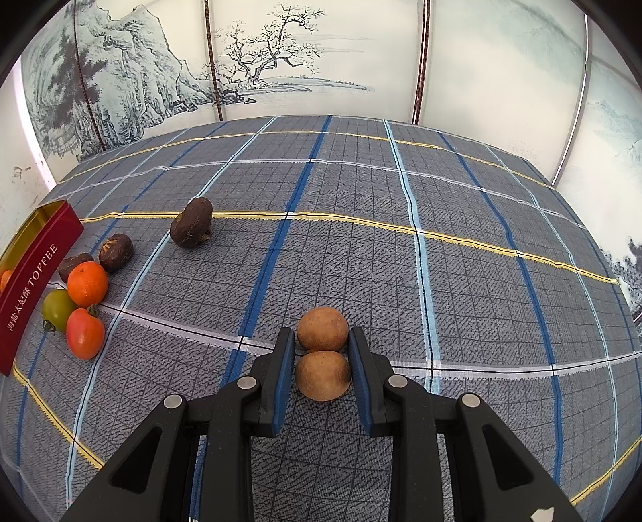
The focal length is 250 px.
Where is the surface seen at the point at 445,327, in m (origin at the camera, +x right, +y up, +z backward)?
(0.073, -0.033, -0.128)

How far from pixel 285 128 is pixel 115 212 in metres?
0.28

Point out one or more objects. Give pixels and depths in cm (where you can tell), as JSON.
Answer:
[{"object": "red tomato", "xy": [85, 333]}, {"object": "green tomato", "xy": [57, 309]}, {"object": "bench", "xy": [361, 192], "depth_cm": 21.5}, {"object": "orange mandarin", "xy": [87, 284]}]

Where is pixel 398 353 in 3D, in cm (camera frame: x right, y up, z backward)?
(4.1, -4.3, -12.0)

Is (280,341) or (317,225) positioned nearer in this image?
(280,341)

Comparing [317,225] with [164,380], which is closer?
[164,380]

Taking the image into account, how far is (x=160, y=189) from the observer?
0.24 metres

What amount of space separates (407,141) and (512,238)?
0.22 m

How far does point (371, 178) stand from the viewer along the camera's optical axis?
233mm

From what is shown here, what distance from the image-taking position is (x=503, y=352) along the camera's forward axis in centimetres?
11.4

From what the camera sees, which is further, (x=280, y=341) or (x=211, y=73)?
(x=211, y=73)

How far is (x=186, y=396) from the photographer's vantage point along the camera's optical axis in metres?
0.10

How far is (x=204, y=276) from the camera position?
0.510 feet

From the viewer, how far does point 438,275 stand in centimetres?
15.3

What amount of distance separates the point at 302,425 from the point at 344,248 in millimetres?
115

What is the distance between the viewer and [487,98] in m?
0.36

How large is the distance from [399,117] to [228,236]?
1.650 ft

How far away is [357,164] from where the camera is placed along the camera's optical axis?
0.833ft
